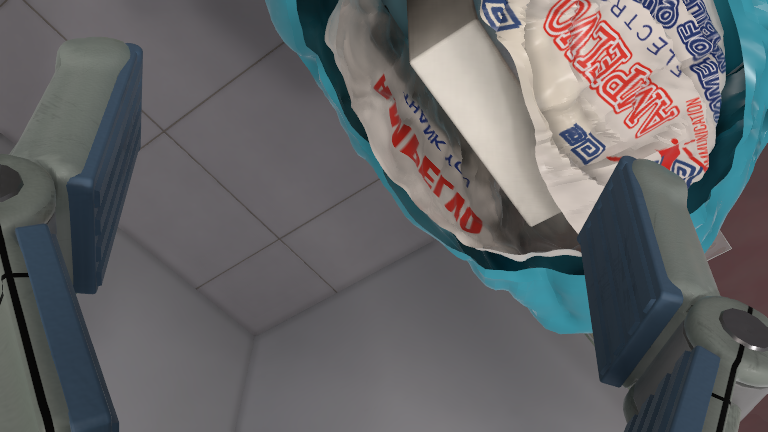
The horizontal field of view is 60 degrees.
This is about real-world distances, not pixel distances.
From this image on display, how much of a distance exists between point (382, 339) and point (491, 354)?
0.334m

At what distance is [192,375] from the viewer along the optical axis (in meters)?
1.693

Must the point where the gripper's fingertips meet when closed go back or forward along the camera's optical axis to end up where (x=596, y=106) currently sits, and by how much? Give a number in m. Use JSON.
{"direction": "forward", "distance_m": 0.214}

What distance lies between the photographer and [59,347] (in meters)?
0.067

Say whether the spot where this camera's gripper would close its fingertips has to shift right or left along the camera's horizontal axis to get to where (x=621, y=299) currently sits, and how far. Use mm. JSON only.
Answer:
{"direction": "right", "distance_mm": 41}

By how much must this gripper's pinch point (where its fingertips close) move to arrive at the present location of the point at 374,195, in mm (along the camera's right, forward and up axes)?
(-23, 1528, 42)

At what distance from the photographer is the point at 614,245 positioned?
0.121 meters

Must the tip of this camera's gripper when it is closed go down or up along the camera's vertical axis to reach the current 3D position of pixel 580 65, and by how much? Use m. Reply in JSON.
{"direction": "up", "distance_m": 0.066}

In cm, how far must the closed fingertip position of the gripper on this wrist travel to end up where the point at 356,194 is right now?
152.9

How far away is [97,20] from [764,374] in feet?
4.957

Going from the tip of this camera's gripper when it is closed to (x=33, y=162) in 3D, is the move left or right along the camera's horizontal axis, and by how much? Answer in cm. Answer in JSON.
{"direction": "left", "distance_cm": 4.5}

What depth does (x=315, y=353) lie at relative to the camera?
1732 millimetres

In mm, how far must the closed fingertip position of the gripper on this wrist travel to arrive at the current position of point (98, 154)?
52

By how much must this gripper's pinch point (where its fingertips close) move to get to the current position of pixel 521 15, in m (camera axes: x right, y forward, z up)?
(0.063, 0.176, 0.083)

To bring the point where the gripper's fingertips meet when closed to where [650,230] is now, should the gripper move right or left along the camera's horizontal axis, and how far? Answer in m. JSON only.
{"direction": "right", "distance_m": 0.046}

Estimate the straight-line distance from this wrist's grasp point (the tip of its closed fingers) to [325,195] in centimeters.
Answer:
153.7

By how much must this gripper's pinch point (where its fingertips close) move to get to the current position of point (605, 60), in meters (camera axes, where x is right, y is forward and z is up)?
(0.113, 0.208, 0.070)

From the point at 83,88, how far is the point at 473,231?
1.068 ft

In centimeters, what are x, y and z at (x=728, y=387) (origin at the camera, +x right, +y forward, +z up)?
(4.5, 8.7, -2.2)

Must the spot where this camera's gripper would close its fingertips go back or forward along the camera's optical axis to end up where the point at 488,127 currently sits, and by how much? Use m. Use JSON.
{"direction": "forward", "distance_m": 0.227}
